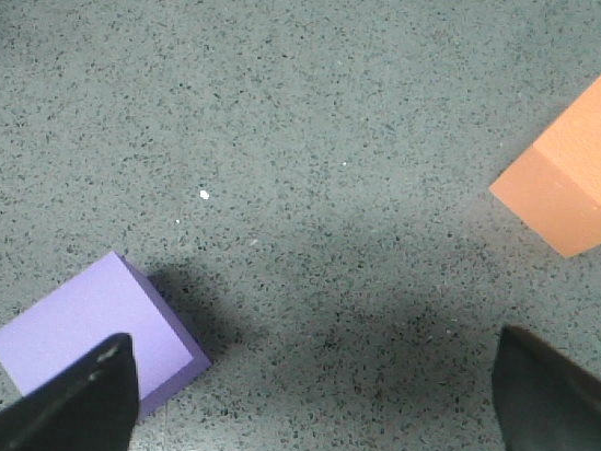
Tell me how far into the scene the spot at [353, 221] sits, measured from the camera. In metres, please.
0.309
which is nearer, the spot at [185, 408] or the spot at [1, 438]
spot at [1, 438]
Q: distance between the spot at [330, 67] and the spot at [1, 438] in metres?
0.296
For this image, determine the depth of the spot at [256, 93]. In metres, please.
0.330
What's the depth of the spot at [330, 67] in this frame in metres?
0.337
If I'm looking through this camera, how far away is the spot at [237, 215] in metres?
0.307
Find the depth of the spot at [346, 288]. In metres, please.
0.298
